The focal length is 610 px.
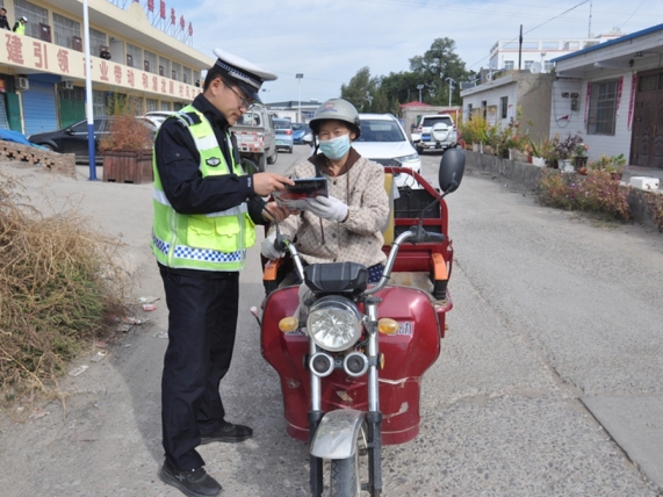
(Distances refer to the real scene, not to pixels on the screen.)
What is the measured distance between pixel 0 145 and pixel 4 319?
35.7 ft

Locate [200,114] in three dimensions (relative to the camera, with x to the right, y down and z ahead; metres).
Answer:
(-0.62, -0.63, 2.87)

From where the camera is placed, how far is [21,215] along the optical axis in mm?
4474

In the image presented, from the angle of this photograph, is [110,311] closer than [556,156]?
Yes

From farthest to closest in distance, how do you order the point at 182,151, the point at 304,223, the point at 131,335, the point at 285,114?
1. the point at 285,114
2. the point at 131,335
3. the point at 304,223
4. the point at 182,151

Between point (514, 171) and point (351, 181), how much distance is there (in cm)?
1434

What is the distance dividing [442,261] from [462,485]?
4.71 feet

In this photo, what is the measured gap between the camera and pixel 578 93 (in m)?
22.6

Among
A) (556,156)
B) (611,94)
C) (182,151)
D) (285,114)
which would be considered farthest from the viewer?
(285,114)

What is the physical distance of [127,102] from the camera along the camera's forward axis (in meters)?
15.6

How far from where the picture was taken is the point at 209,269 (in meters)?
2.87

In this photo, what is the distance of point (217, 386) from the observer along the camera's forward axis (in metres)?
3.38

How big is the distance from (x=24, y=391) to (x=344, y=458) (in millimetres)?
2514

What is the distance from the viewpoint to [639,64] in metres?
17.9

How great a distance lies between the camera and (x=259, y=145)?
56.2ft

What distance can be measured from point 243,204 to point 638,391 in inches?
110

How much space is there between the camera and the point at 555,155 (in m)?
14.1

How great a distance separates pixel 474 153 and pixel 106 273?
19.1 m

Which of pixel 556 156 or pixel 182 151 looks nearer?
pixel 182 151

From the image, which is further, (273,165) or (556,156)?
(273,165)

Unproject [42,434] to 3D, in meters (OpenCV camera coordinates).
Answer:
(-1.63, 1.05, 3.42)

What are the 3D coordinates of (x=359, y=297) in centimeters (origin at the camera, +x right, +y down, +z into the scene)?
(12, 21, 260)

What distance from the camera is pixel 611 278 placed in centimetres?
672
